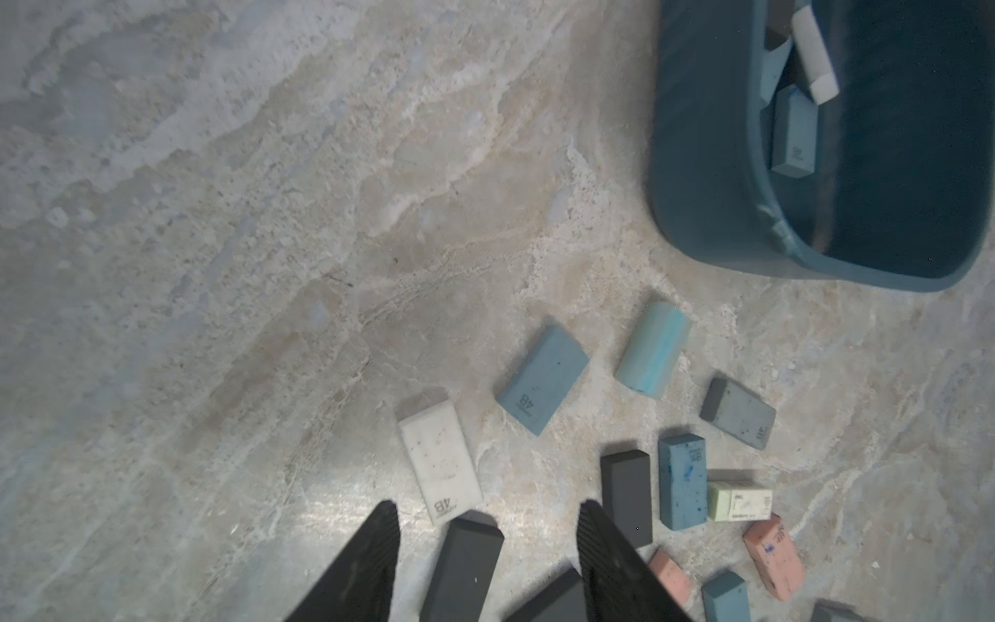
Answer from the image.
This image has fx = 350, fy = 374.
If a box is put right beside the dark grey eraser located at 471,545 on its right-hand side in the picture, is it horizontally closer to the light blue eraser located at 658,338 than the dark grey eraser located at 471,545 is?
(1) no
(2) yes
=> (2) yes
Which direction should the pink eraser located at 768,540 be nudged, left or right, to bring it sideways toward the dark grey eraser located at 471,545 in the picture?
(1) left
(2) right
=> (1) left
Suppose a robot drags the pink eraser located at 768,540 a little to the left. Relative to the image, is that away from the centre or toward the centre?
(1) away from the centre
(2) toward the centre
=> (2) toward the centre
